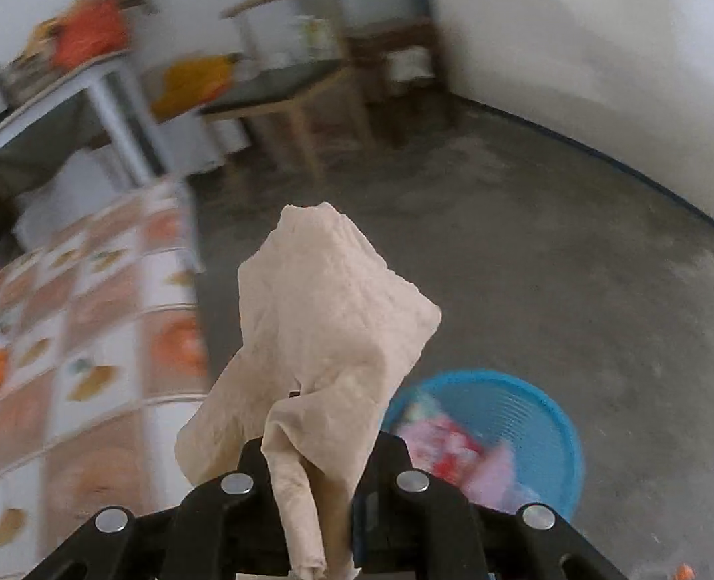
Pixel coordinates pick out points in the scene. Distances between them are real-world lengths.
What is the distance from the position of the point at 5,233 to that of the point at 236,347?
3.625ft

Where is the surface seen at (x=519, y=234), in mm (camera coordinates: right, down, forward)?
(412, -140, 981)

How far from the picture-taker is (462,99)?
1.684 m

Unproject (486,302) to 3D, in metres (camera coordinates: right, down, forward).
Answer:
(0.278, 0.025, 0.852)

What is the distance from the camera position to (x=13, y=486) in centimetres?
19.7

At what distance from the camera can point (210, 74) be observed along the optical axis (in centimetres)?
177.0

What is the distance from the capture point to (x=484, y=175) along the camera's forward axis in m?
1.214

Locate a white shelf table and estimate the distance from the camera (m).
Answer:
(44,100), 0.725 m

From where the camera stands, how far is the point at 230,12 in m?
1.157

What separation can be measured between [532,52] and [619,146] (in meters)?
0.443

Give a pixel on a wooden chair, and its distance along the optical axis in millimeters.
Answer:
(297, 104), 1015 millimeters

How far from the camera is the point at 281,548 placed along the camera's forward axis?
6.3 cm

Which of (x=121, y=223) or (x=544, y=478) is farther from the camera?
(x=121, y=223)

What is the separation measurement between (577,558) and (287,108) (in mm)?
1120

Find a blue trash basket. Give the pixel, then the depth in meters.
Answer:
(512, 418), 0.479 meters

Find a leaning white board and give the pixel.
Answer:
(626, 31)

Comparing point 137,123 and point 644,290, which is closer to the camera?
point 644,290

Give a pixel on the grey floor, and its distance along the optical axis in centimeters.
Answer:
(659, 331), 67.4 centimeters

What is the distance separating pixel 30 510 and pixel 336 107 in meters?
1.527

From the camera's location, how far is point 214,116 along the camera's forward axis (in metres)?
1.122

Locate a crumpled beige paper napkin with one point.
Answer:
[325,331]

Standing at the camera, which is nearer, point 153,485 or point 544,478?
point 153,485

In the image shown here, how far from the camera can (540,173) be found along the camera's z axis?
115.9 cm
